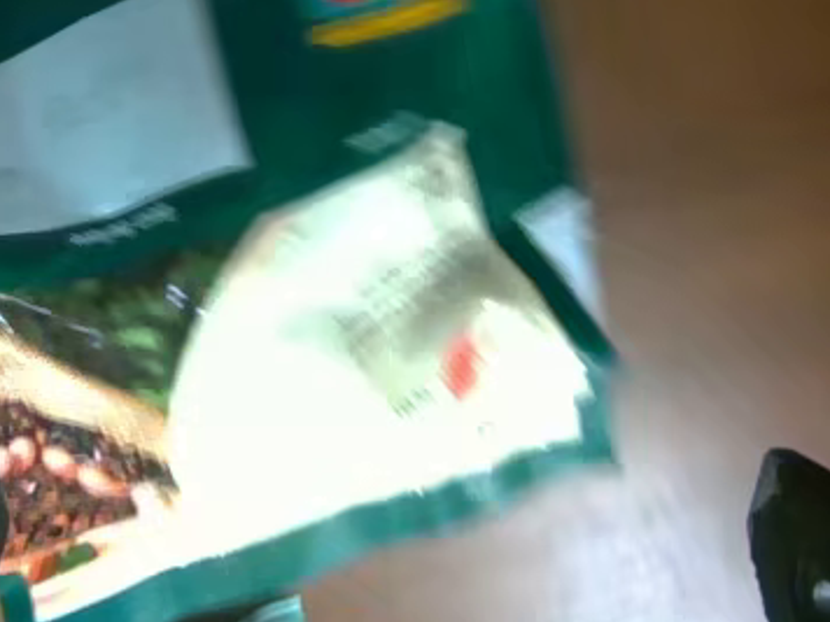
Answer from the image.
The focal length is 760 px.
the green bag near (178, 213) lateral offset from the fingertips (mm): 44 left
fingertip approach offset of the green bag near (178, 213) (mm): 76
